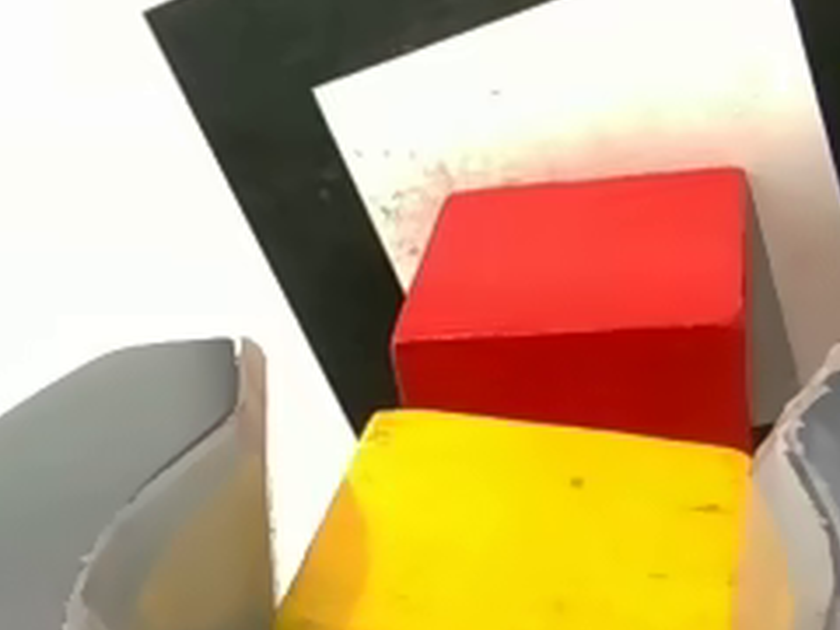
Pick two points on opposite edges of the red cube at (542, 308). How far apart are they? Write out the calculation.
Physical size ≈ 4.0 cm
Edge pixels: (404, 308), (747, 308)
Size in the image = 747 − 404 = 343 px
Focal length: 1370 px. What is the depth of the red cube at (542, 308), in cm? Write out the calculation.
Distance = focal length × physical size / size in the image = 1370 × 4.0 / 343 = 16.0 cm
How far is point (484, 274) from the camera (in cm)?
17.0
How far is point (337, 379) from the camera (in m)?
0.217
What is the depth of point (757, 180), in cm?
17.9
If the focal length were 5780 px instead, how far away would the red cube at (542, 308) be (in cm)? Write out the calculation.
Distance = focal length × physical size / size in the image = 5780 × 4.0 / 343 = 67.4 cm
